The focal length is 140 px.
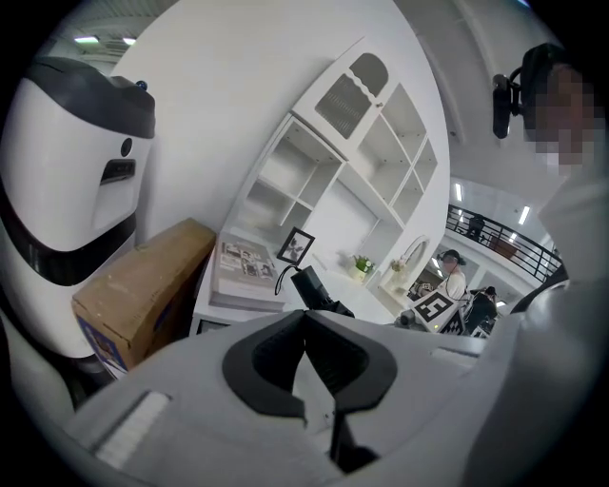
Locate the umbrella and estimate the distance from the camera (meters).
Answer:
[319, 291], 0.193 meters

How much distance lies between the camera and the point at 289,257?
0.631 metres

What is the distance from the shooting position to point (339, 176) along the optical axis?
0.786 metres

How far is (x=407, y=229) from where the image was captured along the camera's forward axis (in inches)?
54.47

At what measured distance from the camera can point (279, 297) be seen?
0.316 meters

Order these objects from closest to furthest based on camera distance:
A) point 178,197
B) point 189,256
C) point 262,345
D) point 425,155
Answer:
point 262,345 < point 189,256 < point 178,197 < point 425,155

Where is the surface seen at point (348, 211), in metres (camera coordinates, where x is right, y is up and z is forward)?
(0.312, 0.214, 0.986)

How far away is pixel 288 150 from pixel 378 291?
1.642m

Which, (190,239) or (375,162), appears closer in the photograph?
(190,239)

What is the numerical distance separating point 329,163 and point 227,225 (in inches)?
21.27

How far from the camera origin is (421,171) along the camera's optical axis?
35.50 inches

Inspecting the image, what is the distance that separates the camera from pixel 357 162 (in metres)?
0.840

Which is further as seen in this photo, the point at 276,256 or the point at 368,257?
the point at 368,257

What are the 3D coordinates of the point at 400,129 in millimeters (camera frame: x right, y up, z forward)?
(708, 834, 789)

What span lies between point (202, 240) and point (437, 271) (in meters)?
5.813

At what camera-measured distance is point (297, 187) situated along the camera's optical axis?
2.550 ft

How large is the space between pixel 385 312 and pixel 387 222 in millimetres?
667

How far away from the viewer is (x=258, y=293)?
28.7 cm
